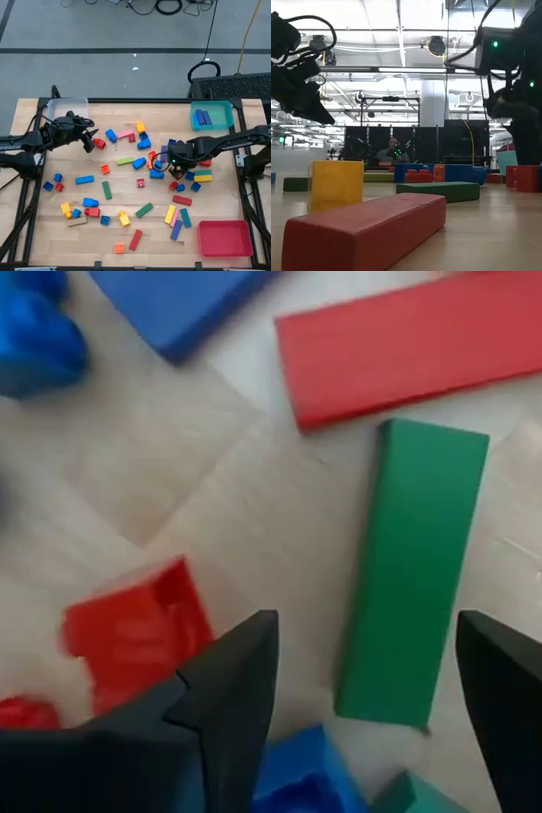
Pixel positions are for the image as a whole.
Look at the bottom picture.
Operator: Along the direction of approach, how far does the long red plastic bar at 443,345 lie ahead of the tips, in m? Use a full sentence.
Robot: For the fingertips to be even with the long red plastic bar at 443,345, the arm must advance 0.021 m.
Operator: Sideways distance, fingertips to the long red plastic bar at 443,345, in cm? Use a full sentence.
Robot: The side-to-side move that centers the gripper on the long red plastic bar at 443,345 is 1.6 cm to the right.
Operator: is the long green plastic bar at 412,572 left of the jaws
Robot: no
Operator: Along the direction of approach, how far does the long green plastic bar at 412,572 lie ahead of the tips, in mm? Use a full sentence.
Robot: The long green plastic bar at 412,572 lies ahead of the gripper tips, along the gripper axis, by 14 mm.
